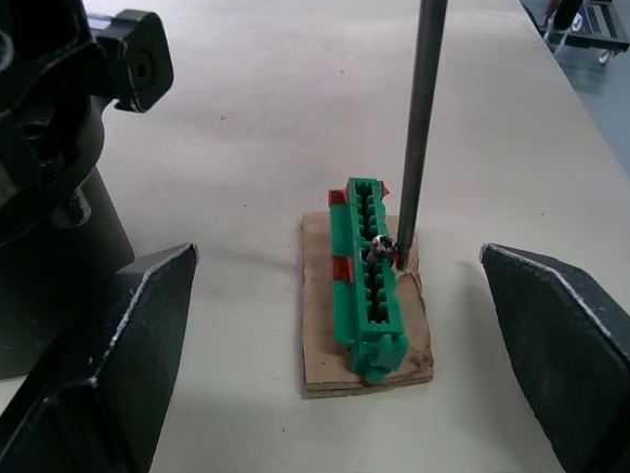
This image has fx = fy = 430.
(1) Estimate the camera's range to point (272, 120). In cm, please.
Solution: ~14.6 cm
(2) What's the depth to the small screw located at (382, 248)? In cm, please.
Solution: ~8.9 cm
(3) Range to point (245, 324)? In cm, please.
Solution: ~9.5 cm
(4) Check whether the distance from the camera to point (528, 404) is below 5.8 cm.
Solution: No
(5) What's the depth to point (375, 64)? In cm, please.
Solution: ~17.2 cm
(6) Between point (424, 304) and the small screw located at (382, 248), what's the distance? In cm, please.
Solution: ~1.8 cm
